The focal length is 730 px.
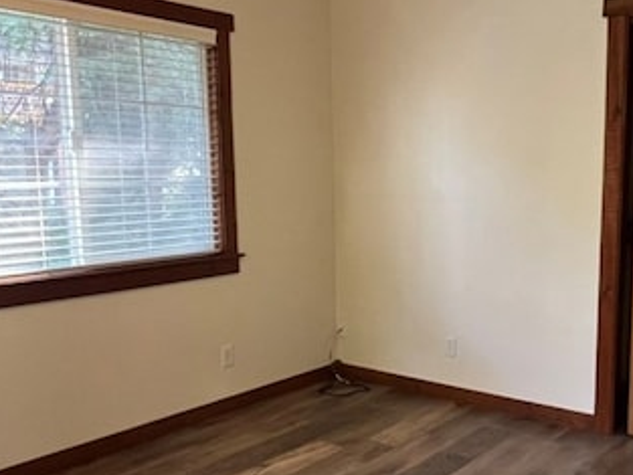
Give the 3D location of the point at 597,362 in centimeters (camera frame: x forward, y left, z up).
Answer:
(357, -145, -65)

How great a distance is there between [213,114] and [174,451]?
176cm

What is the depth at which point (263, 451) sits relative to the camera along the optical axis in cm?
363

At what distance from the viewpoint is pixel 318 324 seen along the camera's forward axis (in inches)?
187

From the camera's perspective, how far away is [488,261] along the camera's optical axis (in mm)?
4005

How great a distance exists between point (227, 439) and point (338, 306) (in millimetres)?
1326

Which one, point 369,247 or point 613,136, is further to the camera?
point 369,247

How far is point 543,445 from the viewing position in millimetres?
3487

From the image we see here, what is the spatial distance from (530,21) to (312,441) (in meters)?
2.45

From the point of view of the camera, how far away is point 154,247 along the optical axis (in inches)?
154

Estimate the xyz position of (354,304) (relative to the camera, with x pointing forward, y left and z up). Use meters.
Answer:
(4.75, -0.26, -0.44)

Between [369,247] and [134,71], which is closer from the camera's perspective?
[134,71]

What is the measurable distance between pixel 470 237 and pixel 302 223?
3.55 ft

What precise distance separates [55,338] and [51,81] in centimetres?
114

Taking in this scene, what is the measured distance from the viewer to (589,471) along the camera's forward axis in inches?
124

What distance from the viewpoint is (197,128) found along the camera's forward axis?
403 centimetres

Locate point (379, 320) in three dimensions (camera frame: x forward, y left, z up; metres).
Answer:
(4.62, -0.41, -0.53)

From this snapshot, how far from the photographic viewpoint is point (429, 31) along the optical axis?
414 centimetres

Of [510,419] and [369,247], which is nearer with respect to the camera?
[510,419]

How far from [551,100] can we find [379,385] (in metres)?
2.09

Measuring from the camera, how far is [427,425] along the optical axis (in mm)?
3876
